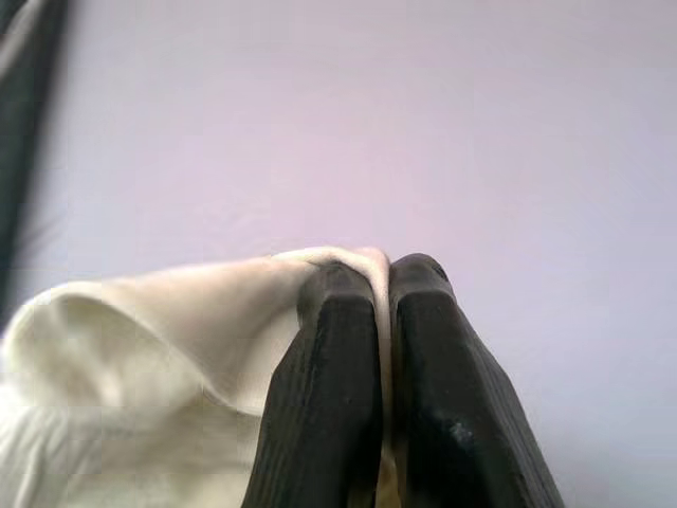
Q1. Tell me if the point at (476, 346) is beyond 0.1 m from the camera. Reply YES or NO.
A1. NO

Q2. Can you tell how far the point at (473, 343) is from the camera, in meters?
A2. I'd estimate 0.065 m.

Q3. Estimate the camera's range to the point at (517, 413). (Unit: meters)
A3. Roughly 0.061 m from the viewpoint.

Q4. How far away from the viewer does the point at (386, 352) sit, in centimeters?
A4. Estimated at 7.5 cm.

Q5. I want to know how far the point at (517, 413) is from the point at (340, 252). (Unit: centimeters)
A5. About 4.5 cm apart.

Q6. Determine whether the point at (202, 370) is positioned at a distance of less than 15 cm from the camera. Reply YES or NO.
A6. YES

